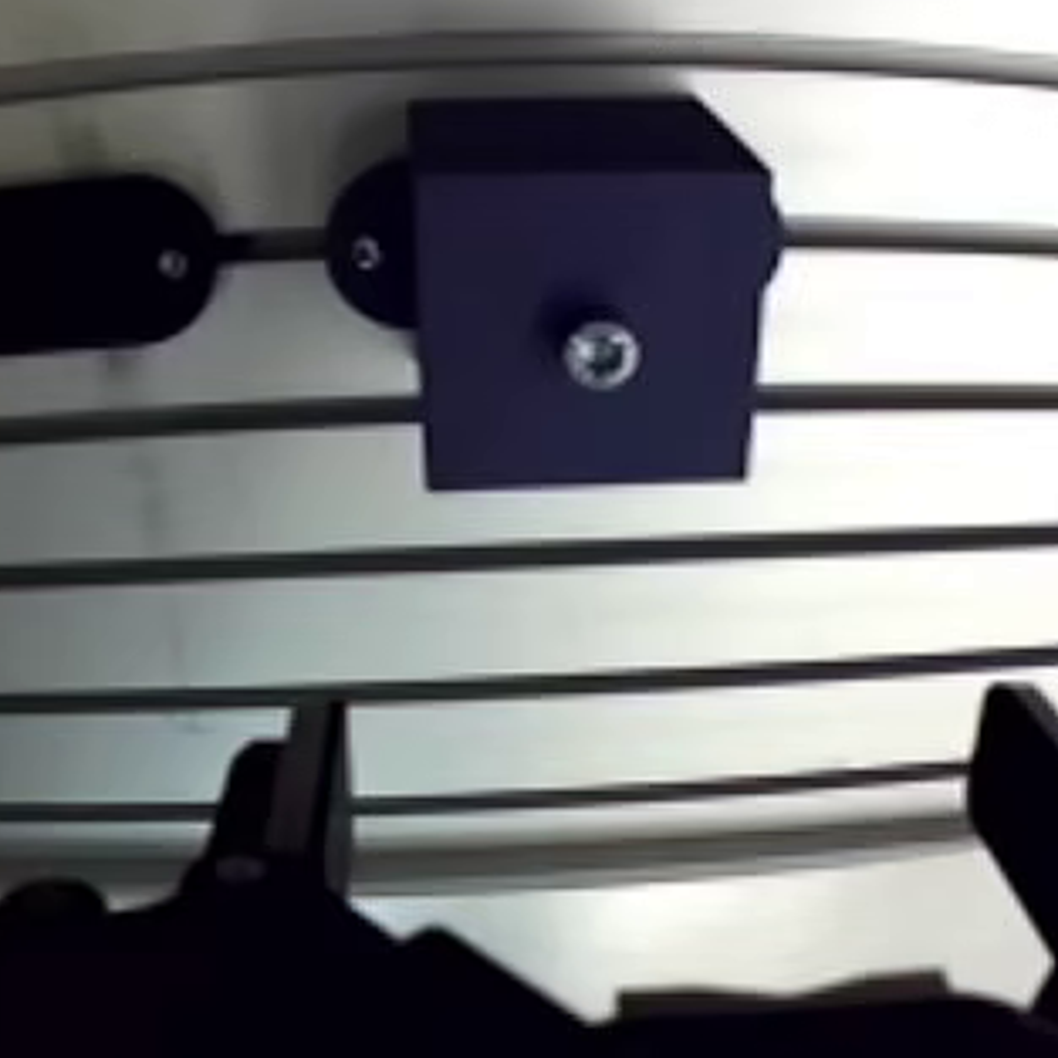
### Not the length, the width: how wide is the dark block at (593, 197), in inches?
2.9 inches

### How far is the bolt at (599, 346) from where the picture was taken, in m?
0.272 meters

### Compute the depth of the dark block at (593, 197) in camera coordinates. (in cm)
25.7 centimeters

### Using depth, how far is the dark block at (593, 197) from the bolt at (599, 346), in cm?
3.3 centimeters

